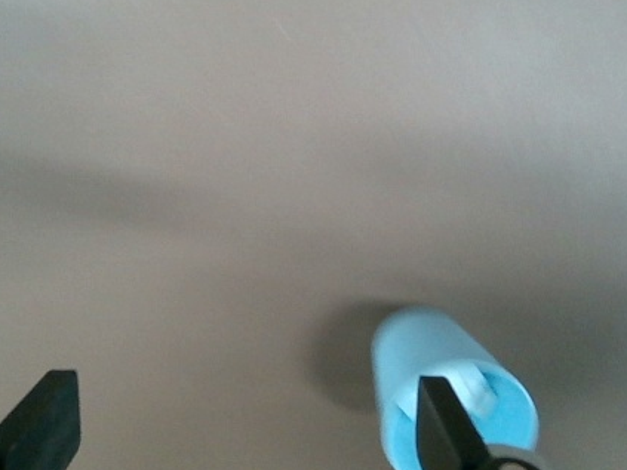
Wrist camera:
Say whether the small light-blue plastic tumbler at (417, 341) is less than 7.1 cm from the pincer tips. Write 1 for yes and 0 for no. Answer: 0
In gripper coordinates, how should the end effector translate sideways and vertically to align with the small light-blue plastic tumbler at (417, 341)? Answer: 8.4 cm right, 3.6 cm down
